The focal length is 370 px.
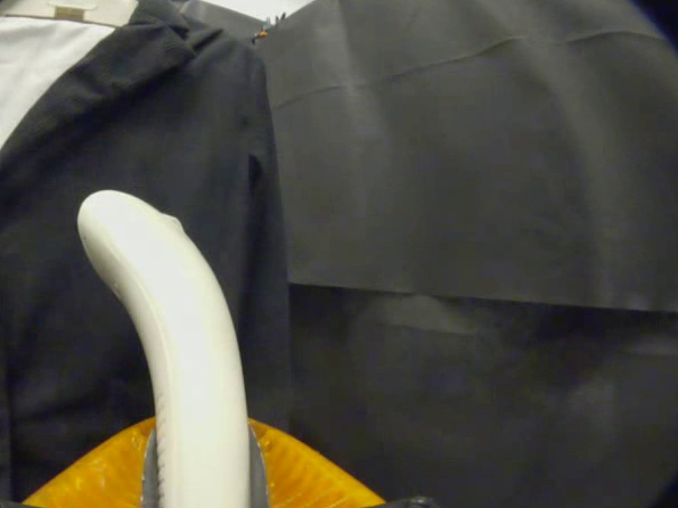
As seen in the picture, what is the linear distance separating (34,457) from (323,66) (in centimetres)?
76.6

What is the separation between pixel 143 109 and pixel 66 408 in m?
0.229

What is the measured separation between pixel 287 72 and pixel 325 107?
0.188 metres

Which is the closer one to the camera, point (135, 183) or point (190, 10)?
point (135, 183)

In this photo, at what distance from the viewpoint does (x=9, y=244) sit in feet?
0.463

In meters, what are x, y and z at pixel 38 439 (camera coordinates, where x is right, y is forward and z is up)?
(-0.164, 0.133, -0.128)

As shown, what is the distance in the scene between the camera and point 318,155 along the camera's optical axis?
0.610m

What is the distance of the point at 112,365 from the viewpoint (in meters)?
0.174

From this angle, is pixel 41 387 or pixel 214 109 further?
pixel 214 109

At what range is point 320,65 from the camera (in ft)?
2.072

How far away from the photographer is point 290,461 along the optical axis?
10.0 cm

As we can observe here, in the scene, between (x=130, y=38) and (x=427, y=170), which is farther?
(x=427, y=170)

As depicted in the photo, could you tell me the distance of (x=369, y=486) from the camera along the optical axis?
43.8cm

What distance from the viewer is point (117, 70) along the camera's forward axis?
0.181m

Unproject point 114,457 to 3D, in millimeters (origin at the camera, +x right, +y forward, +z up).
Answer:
(-64, 81, -74)

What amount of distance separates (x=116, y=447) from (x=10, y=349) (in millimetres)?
117

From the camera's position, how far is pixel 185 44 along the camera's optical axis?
22.4cm

